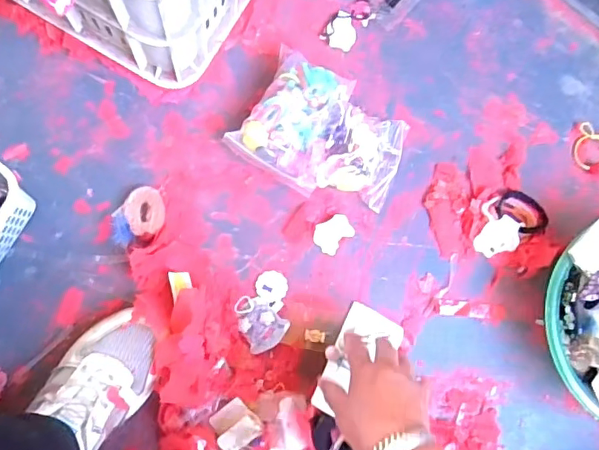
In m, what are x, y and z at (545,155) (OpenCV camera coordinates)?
(0.310, -0.087, 0.656)

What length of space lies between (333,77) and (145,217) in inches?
10.32

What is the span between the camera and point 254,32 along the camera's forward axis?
2.024 ft

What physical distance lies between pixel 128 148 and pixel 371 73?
30.6cm

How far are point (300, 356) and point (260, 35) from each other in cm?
38.0

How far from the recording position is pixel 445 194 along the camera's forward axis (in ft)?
2.042

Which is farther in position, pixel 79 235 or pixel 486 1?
pixel 486 1

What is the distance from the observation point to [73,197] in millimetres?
563

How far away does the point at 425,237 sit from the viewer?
2.035 ft

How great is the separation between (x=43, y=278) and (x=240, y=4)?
38.2cm

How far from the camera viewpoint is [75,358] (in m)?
0.506

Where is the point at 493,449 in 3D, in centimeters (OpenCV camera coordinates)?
(22.1, 25.7, 58.8)

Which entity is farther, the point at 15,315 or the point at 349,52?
the point at 349,52

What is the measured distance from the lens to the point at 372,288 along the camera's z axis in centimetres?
60.3

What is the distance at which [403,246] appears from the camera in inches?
24.33

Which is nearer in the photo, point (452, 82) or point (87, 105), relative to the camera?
point (87, 105)

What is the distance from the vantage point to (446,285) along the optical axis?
0.616 metres

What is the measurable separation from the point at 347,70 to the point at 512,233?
0.282 meters

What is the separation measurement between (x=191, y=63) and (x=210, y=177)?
12.8cm

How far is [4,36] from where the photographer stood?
579mm

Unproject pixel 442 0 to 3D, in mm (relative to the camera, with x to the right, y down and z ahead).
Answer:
(180, -283, 658)
